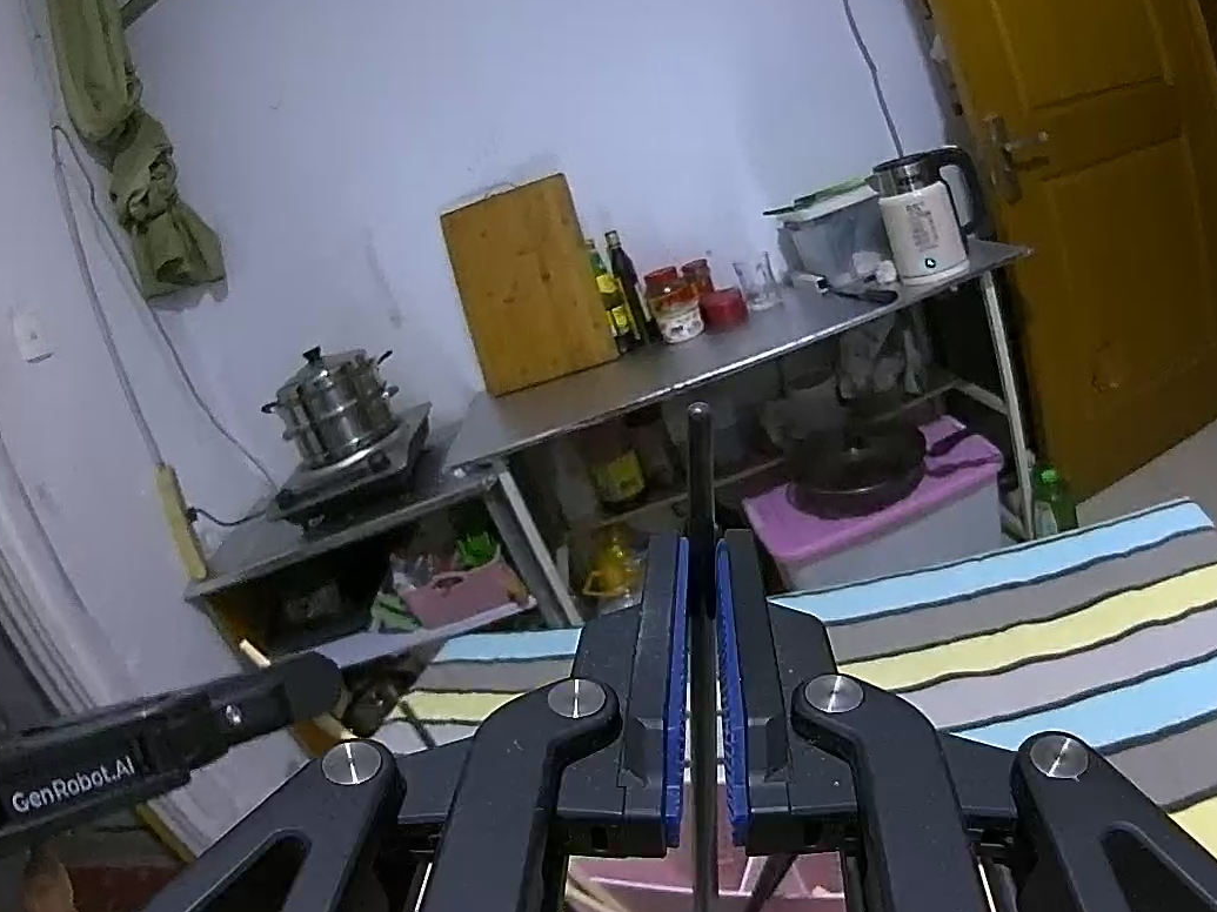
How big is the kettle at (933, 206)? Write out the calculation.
Actual size ≈ 24.2 cm
Endpoints: (918, 153), (953, 276)
Apparent size = √((953 - 918)² + (276 - 153)²) = 128 px
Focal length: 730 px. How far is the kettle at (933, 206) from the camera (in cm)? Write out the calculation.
Depth = focal length · actual size / apparent size = 730 · 24.2 / 128 = 138.0 cm
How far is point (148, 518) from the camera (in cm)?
113.5
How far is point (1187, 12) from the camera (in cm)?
139.8
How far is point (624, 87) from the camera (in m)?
1.584
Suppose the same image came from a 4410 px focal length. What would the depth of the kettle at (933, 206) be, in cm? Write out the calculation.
Depth = focal length · actual size / apparent size = 4410 · 24.2 / 128 = 833.8 cm
